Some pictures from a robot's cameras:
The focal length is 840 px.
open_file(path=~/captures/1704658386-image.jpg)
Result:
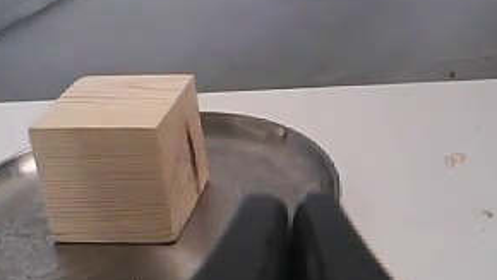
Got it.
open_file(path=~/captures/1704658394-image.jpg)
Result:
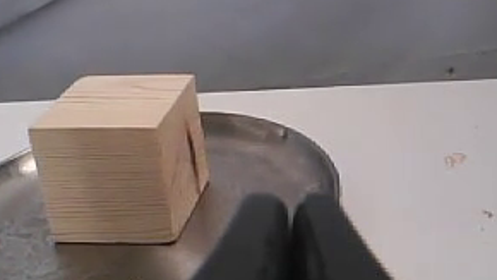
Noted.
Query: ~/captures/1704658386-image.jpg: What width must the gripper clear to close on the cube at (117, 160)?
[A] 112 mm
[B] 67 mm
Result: [A]
